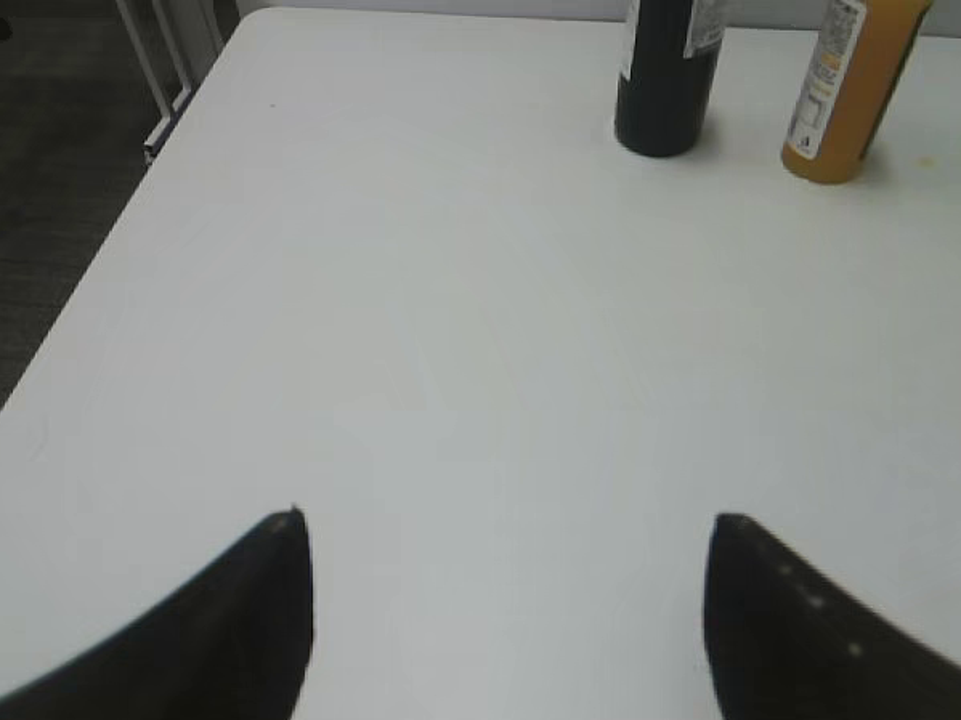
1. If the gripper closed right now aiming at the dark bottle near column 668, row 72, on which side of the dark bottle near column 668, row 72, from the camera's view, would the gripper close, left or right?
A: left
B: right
A: left
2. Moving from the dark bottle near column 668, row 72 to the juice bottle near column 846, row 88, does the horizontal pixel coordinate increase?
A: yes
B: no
A: yes
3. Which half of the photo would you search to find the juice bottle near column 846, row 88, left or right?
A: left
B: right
B: right
